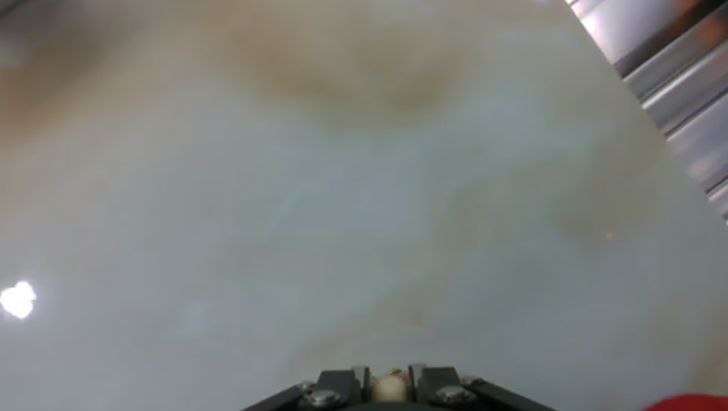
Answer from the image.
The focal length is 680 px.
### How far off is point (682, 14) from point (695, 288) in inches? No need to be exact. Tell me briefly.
Straight line: 6 in.

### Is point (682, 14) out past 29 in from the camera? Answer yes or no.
No

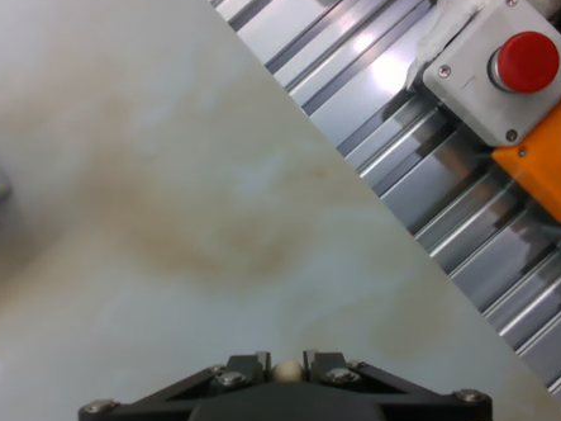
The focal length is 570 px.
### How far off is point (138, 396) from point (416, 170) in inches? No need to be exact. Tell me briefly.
Straight line: 10 in.

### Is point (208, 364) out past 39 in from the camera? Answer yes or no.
No

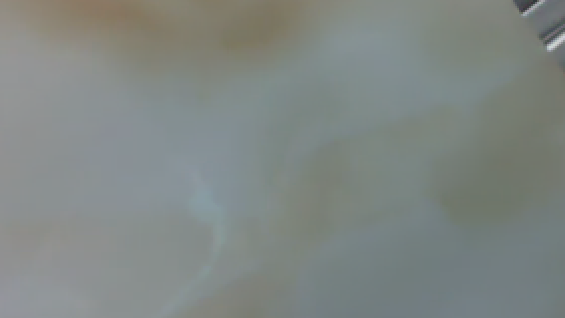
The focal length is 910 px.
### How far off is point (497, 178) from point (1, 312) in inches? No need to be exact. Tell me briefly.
Straight line: 8 in.

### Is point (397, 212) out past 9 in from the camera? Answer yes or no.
Yes

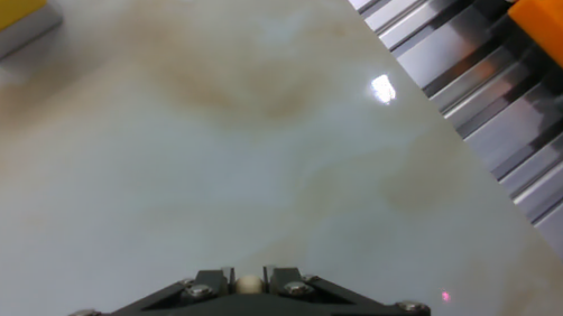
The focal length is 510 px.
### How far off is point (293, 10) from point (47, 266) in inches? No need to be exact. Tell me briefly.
Straight line: 10 in.

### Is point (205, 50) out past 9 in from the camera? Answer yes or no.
Yes

